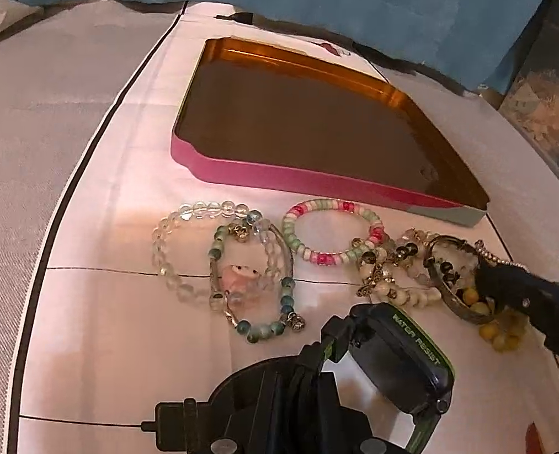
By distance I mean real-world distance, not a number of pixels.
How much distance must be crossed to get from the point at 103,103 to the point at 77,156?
0.249 ft

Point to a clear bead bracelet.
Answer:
(169,257)

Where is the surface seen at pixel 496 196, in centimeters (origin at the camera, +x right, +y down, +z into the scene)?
(23.3, -4.4, 31.6)

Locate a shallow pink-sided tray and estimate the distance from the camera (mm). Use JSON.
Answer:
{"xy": [280, 180], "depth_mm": 199}

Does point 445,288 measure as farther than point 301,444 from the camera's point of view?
Yes

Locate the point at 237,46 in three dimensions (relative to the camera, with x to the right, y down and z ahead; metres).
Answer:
(-0.051, -0.218, 0.364)

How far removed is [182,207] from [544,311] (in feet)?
0.642

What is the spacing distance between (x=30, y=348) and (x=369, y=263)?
0.173 meters

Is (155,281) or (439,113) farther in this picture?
(439,113)

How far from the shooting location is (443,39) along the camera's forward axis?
49.6 cm

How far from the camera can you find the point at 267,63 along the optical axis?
0.373 m

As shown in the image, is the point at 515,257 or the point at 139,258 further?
the point at 515,257

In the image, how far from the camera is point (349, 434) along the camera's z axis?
0.234ft

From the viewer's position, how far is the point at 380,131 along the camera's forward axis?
323 mm

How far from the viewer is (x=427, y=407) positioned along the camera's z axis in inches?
3.97

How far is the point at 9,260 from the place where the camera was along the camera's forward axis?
0.420 feet

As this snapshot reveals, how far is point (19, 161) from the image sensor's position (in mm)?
173

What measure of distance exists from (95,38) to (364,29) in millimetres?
408

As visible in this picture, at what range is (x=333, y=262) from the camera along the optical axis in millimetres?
176
